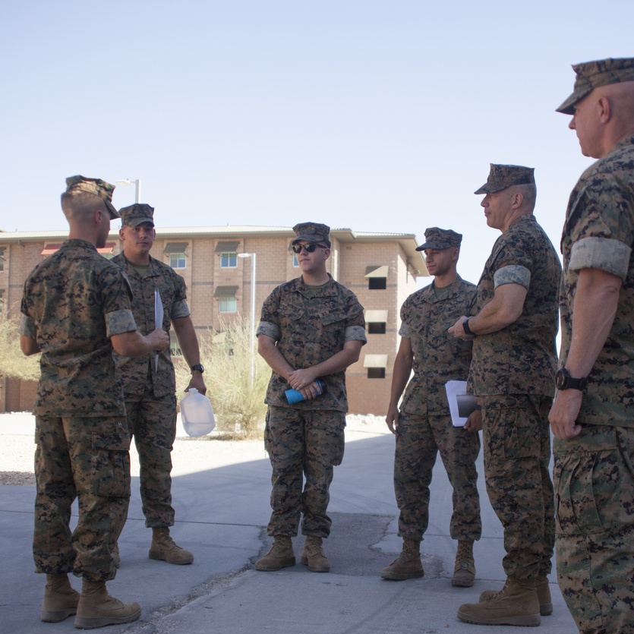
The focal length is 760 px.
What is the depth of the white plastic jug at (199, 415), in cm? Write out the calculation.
Opposite edges: (190, 387), (201, 436)
Real size ≈ 33.3 cm
Apparent size = sqrt((201 - 190)^2 + (436 - 387)^2) = 50 px
Distance from the camera = focal length * real size / apparent size = 760 * 33.3 / 50 = 506.2 cm
